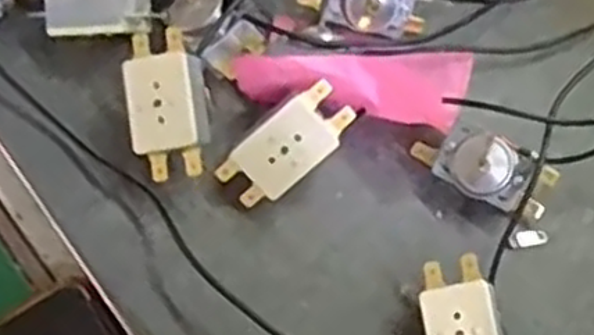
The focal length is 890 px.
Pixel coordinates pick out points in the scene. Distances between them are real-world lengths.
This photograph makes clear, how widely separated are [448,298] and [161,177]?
0.13 metres

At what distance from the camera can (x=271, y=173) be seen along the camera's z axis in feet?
1.21

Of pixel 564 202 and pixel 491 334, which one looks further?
pixel 564 202

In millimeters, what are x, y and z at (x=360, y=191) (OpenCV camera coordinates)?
(28, 10, 388)

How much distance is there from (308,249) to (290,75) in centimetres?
7.4

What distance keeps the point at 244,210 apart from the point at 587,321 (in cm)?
15.2

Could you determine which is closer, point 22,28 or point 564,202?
point 564,202

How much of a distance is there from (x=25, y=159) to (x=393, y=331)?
0.586 feet

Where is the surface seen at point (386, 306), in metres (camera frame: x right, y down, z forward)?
(0.037, 0.058, 0.369)

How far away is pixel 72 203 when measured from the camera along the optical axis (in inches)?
15.37

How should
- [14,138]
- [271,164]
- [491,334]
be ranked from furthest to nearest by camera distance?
[14,138], [271,164], [491,334]

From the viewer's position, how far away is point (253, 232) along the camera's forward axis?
1.255ft

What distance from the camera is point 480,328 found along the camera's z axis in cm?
33.6

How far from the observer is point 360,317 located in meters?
0.37

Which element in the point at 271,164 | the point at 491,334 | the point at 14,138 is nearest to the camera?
the point at 491,334

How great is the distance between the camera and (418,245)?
0.38 meters

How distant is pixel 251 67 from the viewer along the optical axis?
0.37 metres

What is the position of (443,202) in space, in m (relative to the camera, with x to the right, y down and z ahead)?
(0.064, 0.015, 0.384)

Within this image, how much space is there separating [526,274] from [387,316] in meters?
0.06

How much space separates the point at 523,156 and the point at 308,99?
92mm

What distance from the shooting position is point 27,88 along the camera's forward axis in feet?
1.35

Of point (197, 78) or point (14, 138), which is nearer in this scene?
point (197, 78)

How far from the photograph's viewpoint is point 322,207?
386mm
